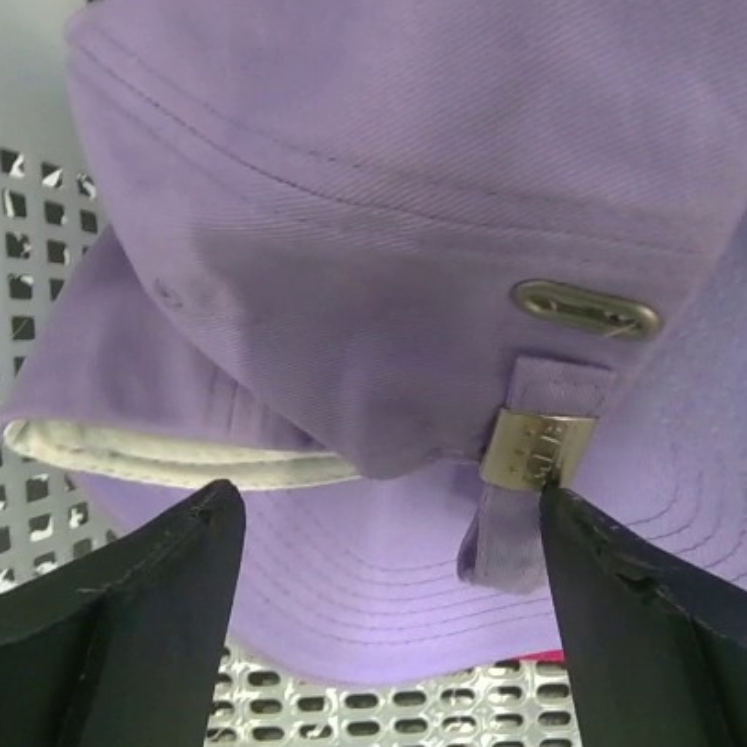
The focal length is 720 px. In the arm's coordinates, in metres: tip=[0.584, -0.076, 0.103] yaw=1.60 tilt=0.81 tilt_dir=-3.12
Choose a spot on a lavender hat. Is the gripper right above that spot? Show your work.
Lavender hat: at (472, 230)
Spot straight below the gripper: (396, 469)
Offset right in the image ≈ 0.010 m
Offset up in the image ≈ 0.047 m
Image right, in the arm's axes = (cos(yaw), sin(yaw)) = (cos(1.60), sin(1.60)) = (-0.029, 1.000)
Image up, in the arm's axes = (-sin(yaw), cos(yaw)) = (-1.000, -0.029)
Move = offset right × image right + offset up × image up = 0.010 × (-0.029, 1.000) + 0.047 × (-1.000, -0.029) = (-0.047, 0.009) m
Target = tip + move = (0.584, -0.076) + (-0.047, 0.009) = (0.537, -0.067) m
Distance to move = √((-0.047)² + 0.009²) = 0.048 m
Lined up (within 0.02 m)? 0.048 ≥ 0.02, so no
